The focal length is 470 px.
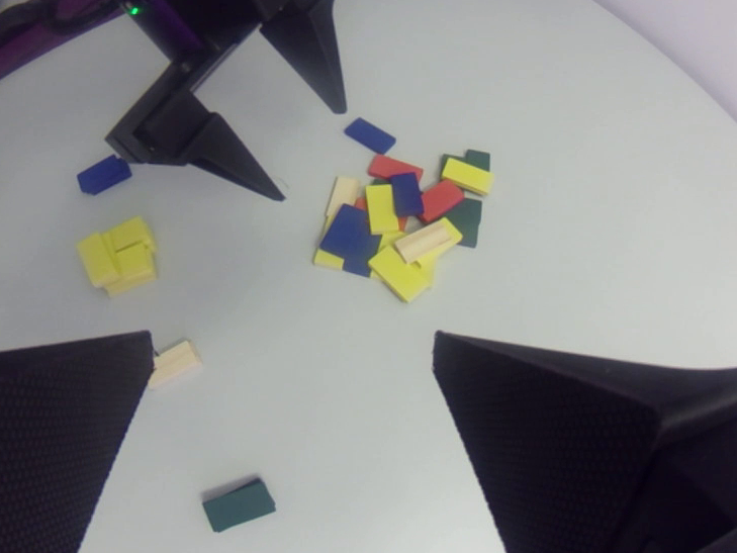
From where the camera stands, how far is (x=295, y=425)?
29.1 cm

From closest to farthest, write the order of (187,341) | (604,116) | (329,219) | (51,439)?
(51,439)
(187,341)
(329,219)
(604,116)

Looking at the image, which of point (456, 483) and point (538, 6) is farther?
point (538, 6)

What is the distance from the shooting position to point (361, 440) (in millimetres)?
289

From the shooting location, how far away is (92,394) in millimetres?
75

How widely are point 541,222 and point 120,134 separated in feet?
1.041

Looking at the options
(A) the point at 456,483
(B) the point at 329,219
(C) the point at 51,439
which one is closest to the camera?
(C) the point at 51,439

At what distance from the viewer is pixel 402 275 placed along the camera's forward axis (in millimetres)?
330

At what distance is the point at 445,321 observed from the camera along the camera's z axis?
0.327 meters

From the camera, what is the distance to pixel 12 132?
0.397 meters

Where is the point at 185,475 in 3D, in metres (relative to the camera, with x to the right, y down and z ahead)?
(-0.115, 0.136, 0.270)

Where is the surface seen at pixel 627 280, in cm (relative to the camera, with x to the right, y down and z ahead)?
(21.9, 0.9, 34.6)

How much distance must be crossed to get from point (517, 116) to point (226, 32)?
0.322 metres

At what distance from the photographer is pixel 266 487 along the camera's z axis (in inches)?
10.31

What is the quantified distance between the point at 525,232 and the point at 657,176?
183 millimetres

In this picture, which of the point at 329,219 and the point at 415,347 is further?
the point at 329,219

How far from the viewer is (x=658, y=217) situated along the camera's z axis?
375 millimetres

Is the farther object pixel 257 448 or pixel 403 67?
pixel 403 67

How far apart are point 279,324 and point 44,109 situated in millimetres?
390

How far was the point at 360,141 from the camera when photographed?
393 millimetres

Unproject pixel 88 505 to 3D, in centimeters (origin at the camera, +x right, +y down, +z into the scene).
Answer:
(-5.3, 4.8, 7.2)

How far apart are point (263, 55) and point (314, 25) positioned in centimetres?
25.3

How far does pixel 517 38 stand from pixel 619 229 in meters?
0.267
